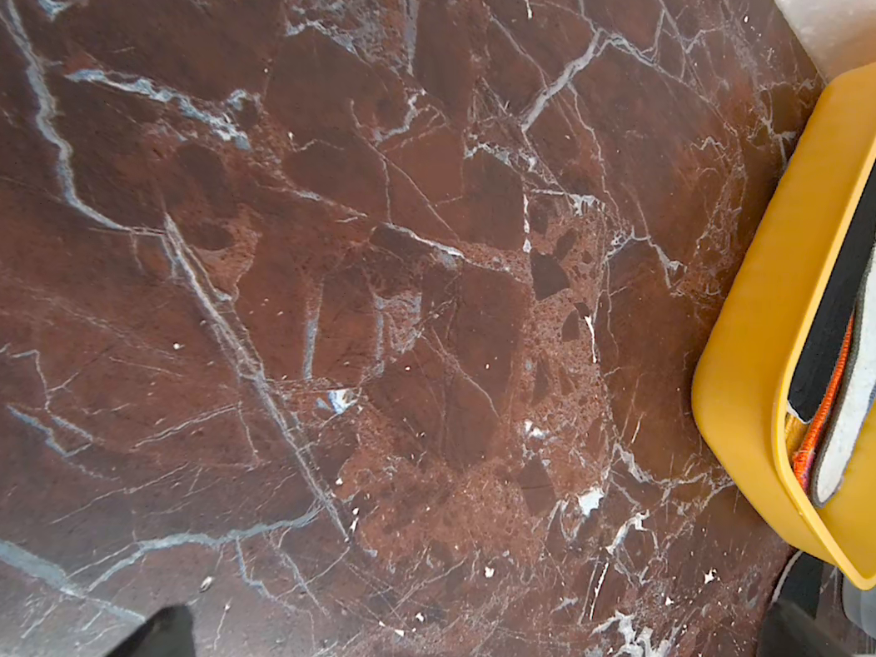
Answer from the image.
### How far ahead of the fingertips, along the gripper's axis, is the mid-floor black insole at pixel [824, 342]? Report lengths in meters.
0.300 meters

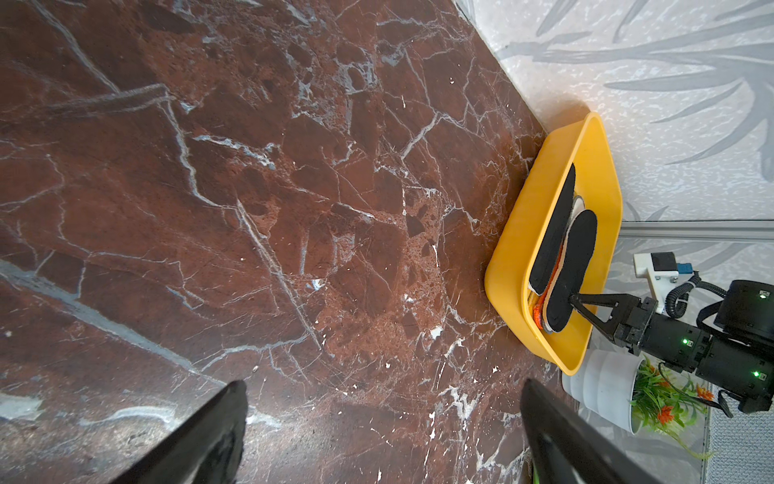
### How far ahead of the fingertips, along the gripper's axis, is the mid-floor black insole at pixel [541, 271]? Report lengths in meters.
0.287 meters

